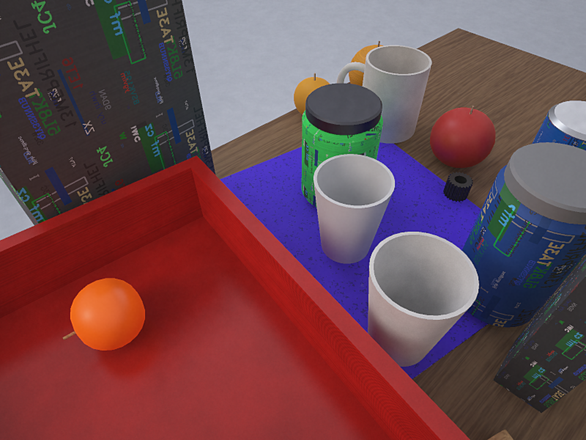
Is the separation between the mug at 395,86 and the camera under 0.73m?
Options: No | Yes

Yes

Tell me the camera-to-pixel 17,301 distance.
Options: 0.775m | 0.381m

0.381m

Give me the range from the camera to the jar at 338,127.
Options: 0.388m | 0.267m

0.388m

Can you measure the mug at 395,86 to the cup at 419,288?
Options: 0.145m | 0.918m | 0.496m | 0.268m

0.268m

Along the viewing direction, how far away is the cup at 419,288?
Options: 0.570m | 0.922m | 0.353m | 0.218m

0.353m

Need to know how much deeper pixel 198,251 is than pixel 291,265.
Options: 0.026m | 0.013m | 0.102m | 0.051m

0.102m

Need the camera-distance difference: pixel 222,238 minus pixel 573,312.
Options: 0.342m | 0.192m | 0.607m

0.192m

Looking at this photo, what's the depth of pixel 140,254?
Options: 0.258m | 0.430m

0.430m

